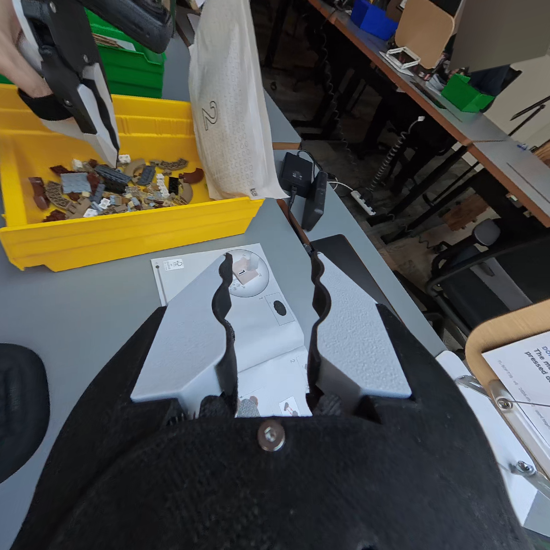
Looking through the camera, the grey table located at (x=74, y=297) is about 11.0 in away.
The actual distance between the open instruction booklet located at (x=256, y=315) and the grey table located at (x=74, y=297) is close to 8.9 in.
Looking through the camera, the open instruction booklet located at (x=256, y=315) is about 13.4 in away.
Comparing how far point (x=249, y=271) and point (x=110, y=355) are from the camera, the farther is point (x=249, y=271).
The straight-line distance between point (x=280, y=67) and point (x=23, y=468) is 141.1 in.
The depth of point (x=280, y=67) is 105.4 in.
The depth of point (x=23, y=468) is 8.1 in.
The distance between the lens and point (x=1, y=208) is 11.8 in.
